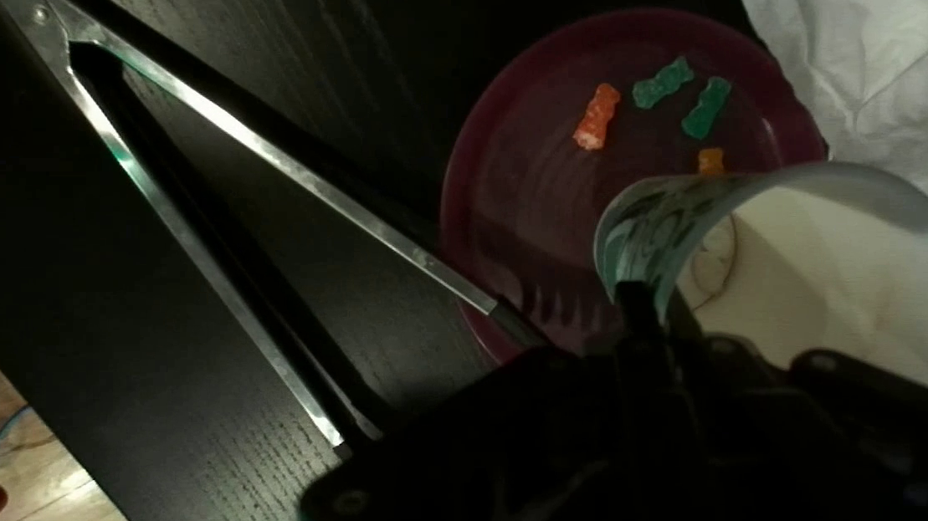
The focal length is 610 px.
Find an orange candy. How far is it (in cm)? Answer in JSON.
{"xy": [589, 134], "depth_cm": 27.8}
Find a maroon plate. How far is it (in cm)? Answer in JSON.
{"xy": [530, 188], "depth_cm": 28.6}
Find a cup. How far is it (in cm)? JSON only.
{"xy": [846, 282], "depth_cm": 20.2}
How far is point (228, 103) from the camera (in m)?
0.240
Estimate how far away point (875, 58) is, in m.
0.297
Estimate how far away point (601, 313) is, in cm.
30.5
